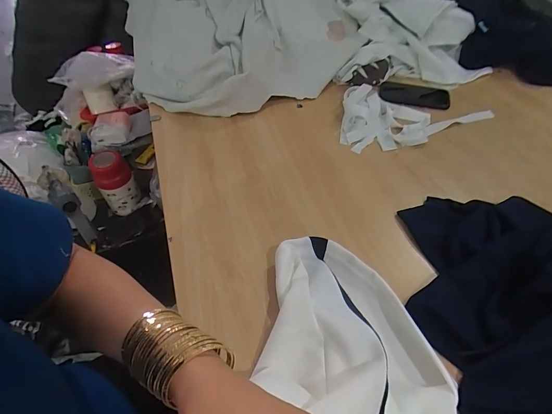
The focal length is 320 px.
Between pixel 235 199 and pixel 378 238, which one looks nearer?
pixel 378 238

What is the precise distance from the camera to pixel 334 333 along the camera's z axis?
36.2 centimetres

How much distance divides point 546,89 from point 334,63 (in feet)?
1.62

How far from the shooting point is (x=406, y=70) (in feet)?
2.62

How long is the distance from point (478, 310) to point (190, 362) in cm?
35.0

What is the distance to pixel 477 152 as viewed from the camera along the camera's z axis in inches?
23.72

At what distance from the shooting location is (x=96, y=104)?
3.777ft

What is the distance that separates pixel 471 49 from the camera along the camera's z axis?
31.76 inches

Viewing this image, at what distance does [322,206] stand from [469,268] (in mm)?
228

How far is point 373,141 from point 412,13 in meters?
0.35

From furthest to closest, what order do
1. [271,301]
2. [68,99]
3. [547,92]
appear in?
[68,99], [547,92], [271,301]

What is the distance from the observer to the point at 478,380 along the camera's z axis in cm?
34.7

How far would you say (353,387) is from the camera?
0.30 m

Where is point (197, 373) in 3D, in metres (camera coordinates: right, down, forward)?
(-0.049, 0.105, 0.200)

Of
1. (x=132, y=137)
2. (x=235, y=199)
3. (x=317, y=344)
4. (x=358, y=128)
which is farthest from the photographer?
(x=132, y=137)

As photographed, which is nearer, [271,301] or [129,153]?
[271,301]

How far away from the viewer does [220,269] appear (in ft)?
1.52

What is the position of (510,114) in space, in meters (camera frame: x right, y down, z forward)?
(0.498, -0.197, 0.676)

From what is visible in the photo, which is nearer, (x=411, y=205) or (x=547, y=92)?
(x=411, y=205)

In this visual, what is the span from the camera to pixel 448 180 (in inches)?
21.98

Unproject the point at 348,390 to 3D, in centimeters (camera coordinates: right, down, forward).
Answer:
(6.7, 17.0, 29.4)

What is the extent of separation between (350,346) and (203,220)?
11.56 inches

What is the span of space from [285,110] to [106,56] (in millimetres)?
783
